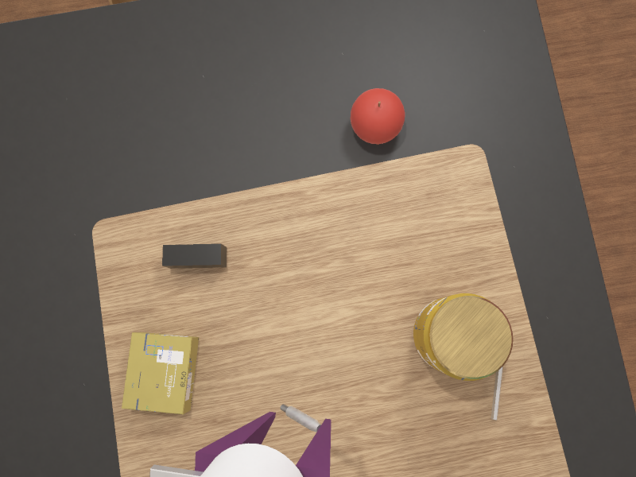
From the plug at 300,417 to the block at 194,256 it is 27.9 cm.
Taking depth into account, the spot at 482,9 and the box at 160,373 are 61.4 cm apart.
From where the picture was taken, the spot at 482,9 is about 67.6 cm away.
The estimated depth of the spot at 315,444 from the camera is 33.5 cm.
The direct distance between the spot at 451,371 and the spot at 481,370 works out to 2.8 cm.
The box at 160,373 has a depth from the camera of 59.1 cm.
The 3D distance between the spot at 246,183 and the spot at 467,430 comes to 40.0 cm.
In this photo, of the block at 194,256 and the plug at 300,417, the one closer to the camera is the plug.
